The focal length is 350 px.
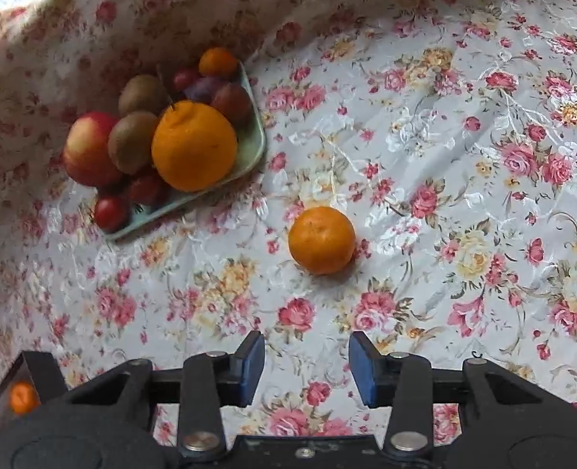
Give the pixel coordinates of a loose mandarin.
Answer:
(321, 240)

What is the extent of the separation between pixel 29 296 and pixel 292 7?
1.424 ft

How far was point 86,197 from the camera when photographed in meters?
0.35

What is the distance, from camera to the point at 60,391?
274 millimetres

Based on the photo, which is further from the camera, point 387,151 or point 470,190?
point 387,151

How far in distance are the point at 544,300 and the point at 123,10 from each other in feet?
1.35

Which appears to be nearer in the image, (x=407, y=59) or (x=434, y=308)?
(x=434, y=308)

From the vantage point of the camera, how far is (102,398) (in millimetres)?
70

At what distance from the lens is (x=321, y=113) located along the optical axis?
27.9 cm

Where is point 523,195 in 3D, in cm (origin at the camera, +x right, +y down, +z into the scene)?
(16.1, -2.9, 20.5)

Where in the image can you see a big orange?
[193, 151]

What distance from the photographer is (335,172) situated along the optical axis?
25.7cm

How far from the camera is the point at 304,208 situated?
0.26 m

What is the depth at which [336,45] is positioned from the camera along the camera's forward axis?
296 millimetres

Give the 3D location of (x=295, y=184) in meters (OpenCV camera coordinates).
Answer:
(0.005, -0.037, 0.266)

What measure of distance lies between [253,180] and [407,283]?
0.14 metres

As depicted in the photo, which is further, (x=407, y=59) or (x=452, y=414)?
(x=407, y=59)

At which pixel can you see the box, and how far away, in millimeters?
(38, 369), 268 millimeters

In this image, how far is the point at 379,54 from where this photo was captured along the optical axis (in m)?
0.28

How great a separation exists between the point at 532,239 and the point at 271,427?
0.22 metres
